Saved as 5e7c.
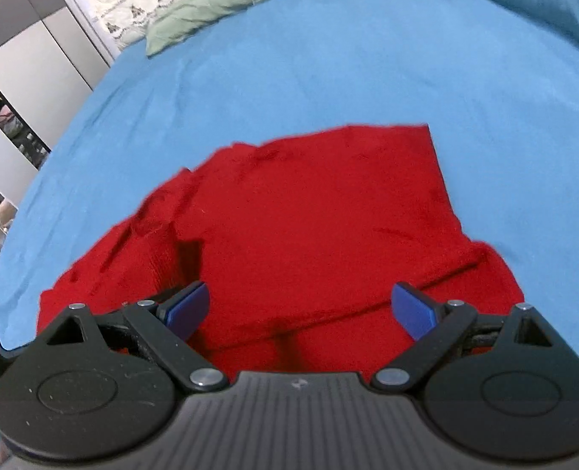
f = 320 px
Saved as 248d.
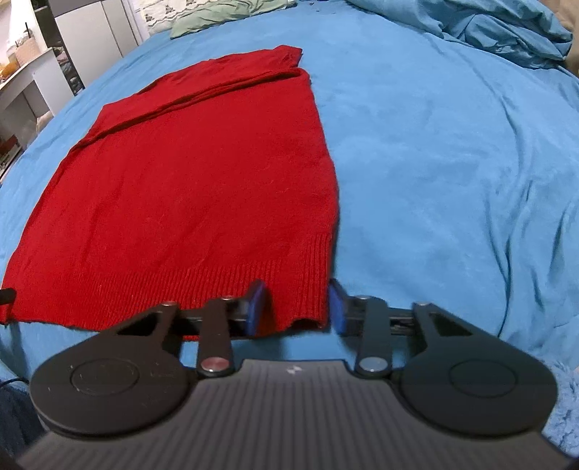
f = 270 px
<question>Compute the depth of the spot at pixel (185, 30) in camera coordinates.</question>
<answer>1.031 m.</answer>
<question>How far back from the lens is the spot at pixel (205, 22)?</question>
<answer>1.024 m.</answer>
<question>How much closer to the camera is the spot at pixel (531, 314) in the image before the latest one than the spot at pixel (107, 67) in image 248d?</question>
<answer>1.113 m.</answer>
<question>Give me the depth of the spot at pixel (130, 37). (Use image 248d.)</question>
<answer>1.174 m.</answer>
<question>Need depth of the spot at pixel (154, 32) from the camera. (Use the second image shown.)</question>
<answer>1.186 m.</answer>
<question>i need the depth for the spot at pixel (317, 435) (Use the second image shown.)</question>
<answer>0.041 m.</answer>
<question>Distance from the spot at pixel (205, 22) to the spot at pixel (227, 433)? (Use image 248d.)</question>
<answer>1.580 m.</answer>
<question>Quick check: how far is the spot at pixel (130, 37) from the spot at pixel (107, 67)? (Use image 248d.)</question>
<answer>0.249 m.</answer>
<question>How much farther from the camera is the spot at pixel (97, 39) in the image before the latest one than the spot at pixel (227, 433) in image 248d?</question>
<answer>1.034 m.</answer>
